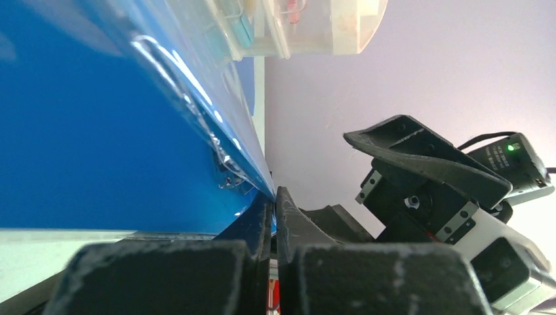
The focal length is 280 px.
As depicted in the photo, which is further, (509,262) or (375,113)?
(375,113)

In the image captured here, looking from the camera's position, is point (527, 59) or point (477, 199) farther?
point (527, 59)

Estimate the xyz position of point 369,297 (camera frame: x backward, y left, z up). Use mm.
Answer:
(-31, -10, -15)

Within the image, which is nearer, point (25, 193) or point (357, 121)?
point (25, 193)

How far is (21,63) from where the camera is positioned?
186 mm

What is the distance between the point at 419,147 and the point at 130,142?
0.896 feet

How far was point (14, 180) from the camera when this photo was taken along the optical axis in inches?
7.41

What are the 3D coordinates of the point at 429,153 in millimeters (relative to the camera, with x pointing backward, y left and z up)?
(-229, -122, 4)

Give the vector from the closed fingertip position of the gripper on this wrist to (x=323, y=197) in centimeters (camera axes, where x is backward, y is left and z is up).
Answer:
(-64.6, -12.6, -9.3)

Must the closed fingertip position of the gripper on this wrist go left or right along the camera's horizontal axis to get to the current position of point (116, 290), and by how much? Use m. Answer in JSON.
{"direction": "left", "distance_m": 0.017}

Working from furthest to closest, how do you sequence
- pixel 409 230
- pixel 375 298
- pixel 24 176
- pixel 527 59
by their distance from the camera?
pixel 527 59, pixel 409 230, pixel 24 176, pixel 375 298

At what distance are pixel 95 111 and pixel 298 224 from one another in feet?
0.771

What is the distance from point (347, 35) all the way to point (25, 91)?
28.9cm

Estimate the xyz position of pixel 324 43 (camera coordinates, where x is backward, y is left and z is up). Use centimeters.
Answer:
(-33.0, -5.3, 13.5)

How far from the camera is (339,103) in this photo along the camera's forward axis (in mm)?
751

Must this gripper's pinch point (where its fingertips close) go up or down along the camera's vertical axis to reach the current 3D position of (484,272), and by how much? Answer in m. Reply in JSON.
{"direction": "down", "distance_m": 0.069}

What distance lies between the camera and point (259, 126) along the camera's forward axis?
2.318 feet

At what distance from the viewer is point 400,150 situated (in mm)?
220

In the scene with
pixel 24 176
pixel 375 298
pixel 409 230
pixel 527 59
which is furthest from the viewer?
pixel 527 59

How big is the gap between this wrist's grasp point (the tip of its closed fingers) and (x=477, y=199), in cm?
15.6

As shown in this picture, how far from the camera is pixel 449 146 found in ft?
0.728

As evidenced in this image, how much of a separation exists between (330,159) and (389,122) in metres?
0.541

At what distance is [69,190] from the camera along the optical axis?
0.227m

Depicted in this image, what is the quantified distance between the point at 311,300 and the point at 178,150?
362 millimetres

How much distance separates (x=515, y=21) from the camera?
63.4 cm

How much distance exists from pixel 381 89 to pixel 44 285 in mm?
727

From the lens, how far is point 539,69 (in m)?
0.633
